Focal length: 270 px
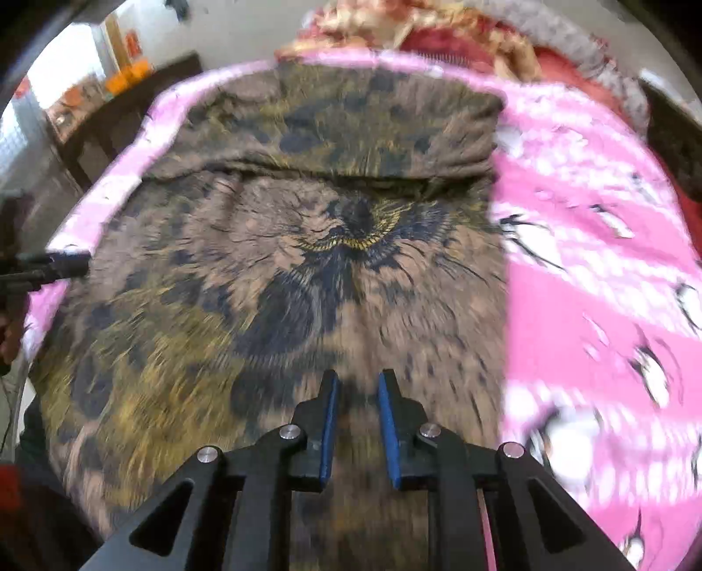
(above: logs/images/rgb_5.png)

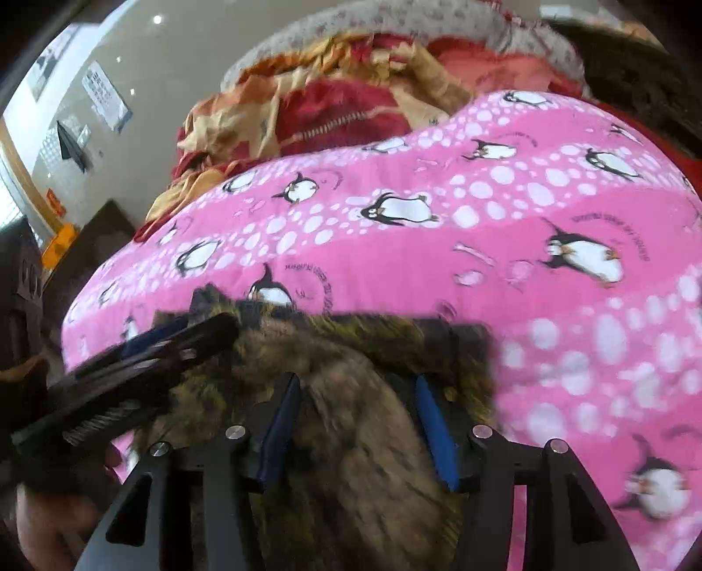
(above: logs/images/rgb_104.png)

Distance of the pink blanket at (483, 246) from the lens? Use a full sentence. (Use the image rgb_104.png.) Seen from the camera, the pink blanket at (483, 246) lies at a depth of 13.5 cm.
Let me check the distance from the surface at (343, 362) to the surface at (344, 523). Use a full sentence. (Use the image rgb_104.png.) The distance of the surface at (343, 362) from the surface at (344, 523) is about 6.6 cm.
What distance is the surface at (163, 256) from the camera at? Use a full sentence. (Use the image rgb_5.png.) The range from the camera to the surface at (163, 256) is 18.6 cm.
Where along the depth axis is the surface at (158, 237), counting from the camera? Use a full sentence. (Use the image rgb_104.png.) The z-distance from the camera to the surface at (158, 237) is 29.2 cm.
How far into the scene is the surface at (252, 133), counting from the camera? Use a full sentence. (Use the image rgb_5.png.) The surface at (252, 133) appears at a camera distance of 24.0 cm.
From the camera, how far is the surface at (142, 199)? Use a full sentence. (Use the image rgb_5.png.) Looking through the camera, the surface at (142, 199) is about 24.4 cm away.
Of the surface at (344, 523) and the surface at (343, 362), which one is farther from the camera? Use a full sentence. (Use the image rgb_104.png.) Depth comparison of the surface at (343, 362) and the surface at (344, 523): the farther is the surface at (343, 362).
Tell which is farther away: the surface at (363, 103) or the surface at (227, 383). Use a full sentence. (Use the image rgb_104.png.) Looking at the surface at (363, 103) and the surface at (227, 383), the one further back is the surface at (363, 103).
